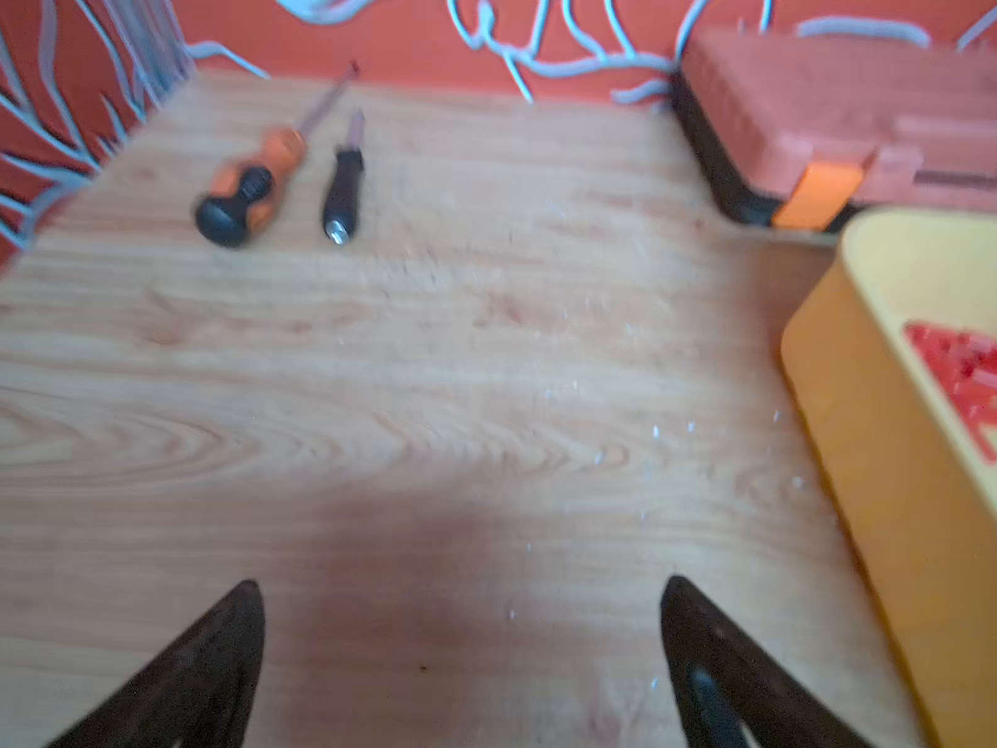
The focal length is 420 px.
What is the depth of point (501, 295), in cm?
25.5
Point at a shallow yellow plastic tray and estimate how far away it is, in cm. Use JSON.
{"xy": [948, 518], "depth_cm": 13.2}
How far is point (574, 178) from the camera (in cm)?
33.4
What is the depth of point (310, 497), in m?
0.182
